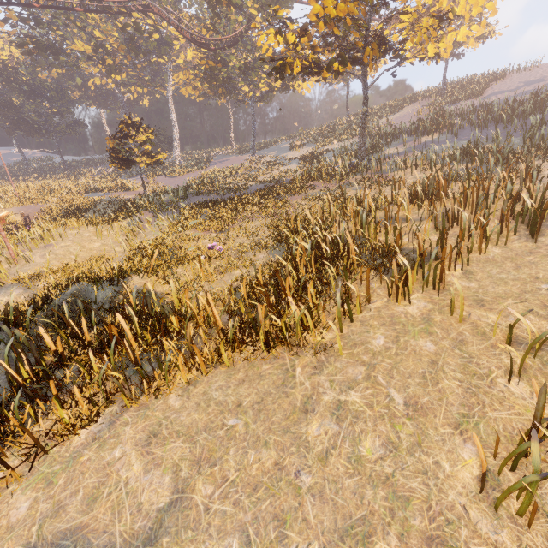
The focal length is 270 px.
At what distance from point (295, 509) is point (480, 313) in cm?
515

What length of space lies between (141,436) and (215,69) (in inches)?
1596

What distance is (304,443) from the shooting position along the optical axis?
4.26m

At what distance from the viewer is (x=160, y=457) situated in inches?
177

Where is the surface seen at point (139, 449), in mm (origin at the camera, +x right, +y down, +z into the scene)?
(-2288, 2985, 4648)

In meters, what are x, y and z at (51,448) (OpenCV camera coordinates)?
(-3.81, 2.99, 4.70)

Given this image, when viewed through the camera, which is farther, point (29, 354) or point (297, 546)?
point (29, 354)

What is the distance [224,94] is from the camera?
40.1 meters

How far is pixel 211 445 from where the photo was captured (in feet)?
14.9

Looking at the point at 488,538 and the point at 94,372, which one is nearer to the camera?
the point at 488,538

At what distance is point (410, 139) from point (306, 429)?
26540 mm

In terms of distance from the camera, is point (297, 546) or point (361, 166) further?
point (361, 166)

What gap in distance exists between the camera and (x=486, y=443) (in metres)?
3.75

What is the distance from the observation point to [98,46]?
40.8m

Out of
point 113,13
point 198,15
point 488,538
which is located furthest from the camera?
point 198,15

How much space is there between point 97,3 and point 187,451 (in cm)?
5410

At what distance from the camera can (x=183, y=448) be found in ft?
15.0

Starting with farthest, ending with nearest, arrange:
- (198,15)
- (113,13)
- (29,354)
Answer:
1. (198,15)
2. (113,13)
3. (29,354)

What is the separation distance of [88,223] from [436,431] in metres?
24.4

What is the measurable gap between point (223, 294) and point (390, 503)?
6847 mm

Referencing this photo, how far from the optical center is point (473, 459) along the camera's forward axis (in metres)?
3.62

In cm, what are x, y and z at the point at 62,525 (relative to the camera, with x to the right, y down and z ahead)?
(-292, 348, 380)

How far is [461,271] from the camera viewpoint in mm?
7188
